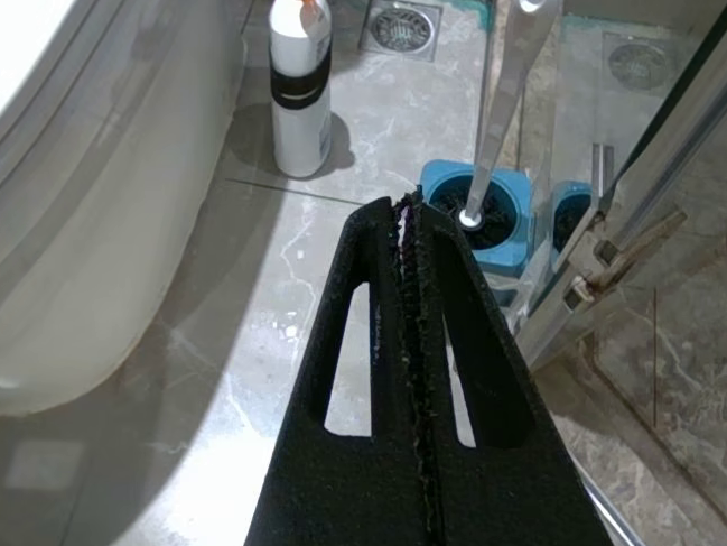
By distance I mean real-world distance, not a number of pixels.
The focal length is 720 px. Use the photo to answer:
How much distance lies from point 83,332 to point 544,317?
0.39 m

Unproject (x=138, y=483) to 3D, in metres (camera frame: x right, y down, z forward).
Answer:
(-0.216, 0.199, 0.672)

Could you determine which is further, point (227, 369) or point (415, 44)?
point (415, 44)

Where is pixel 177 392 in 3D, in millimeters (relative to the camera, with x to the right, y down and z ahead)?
(-189, 119, 712)

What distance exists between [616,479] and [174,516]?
401 mm

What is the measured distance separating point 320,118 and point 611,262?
38.6cm

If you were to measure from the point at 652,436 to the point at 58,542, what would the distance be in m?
0.56

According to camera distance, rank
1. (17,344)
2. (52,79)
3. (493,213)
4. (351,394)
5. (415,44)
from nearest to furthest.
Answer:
1. (52,79)
2. (17,344)
3. (493,213)
4. (351,394)
5. (415,44)

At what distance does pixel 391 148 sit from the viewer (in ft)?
2.82

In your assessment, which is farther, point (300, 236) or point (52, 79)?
point (300, 236)

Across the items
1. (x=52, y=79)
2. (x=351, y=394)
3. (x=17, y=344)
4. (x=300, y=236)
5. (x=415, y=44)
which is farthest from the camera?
(x=415, y=44)

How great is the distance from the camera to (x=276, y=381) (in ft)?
2.37

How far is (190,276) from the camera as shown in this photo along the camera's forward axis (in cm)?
76.5

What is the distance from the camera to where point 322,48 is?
662 mm

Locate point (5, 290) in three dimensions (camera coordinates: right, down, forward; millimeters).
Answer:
(-222, 11, 429)

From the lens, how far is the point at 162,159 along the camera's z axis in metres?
0.69

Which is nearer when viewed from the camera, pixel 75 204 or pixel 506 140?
pixel 75 204

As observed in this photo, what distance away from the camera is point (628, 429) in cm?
70.8

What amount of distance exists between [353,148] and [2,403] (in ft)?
1.52

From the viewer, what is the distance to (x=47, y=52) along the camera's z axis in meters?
0.34

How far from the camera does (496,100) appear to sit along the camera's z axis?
49.6 centimetres

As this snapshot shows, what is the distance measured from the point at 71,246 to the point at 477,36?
0.62 metres

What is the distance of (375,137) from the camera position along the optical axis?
34.03 inches
